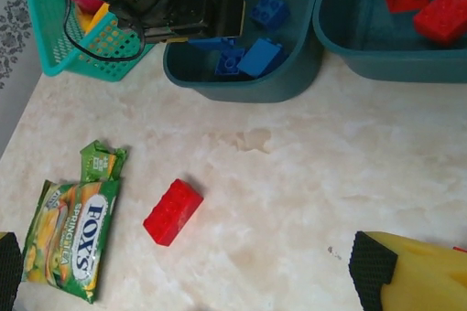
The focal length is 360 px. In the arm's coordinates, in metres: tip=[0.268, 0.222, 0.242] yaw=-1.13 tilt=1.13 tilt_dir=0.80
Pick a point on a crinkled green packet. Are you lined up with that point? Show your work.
Crinkled green packet: at (70, 234)
Spot straight below the gripper: (379, 303)
Offset right in the image: about -0.315 m
Offset up in the image: about 0.087 m
Image right, in the arm's axes = (cos(yaw), sin(yaw)) = (cos(-1.13), sin(-1.13)) = (0.427, -0.904)
Image up, in the arm's axes = (-sin(yaw), cos(yaw)) = (0.904, 0.427)
Move = offset right * image right + offset up * image up = -0.315 * (0.427, -0.904) + 0.087 * (0.904, 0.427) = (-0.056, 0.322) m
Target = tip + move = (0.268, 0.222) + (-0.056, 0.322) = (0.212, 0.544) m
Length of the move = sqrt((-0.056)^2 + 0.322^2) = 0.327 m
Lined up (within 0.02 m)? 0.327 >= 0.02, so no
